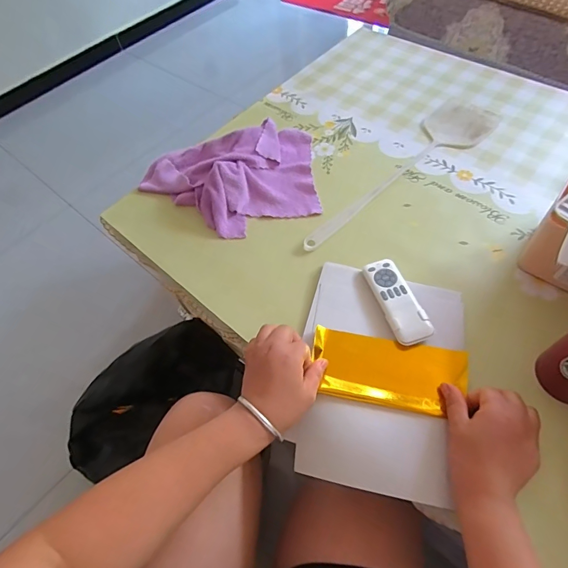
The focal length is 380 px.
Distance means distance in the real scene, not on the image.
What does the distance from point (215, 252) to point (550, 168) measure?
1.858ft

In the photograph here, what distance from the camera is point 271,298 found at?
1.766ft

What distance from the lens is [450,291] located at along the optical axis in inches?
20.30

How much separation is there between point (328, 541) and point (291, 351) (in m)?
0.24

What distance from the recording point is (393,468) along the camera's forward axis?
40.1 cm

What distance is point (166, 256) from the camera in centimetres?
58.6

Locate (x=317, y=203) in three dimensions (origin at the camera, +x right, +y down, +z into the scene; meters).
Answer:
(0.056, -0.134, 0.629)

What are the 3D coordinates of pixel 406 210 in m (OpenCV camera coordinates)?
(0.196, -0.118, 0.607)

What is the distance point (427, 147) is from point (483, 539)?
590mm

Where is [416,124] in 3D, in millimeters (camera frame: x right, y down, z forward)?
(251, -302, 718)

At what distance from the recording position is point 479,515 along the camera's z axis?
1.105 feet

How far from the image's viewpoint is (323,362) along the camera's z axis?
1.518 ft

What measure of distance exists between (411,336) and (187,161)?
1.632 feet

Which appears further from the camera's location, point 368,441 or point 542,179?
point 542,179

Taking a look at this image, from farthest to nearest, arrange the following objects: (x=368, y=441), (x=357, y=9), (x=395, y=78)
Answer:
(x=357, y=9) → (x=395, y=78) → (x=368, y=441)

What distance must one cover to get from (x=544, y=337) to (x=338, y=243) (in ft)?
0.97

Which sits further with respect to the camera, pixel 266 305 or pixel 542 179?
pixel 542 179

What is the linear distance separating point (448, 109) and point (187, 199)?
1.705ft

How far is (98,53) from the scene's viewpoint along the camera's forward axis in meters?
2.10

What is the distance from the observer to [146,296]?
1644 millimetres

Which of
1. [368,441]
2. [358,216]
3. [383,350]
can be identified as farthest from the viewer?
[358,216]

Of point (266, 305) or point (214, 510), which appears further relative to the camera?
point (266, 305)

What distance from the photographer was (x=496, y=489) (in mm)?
343
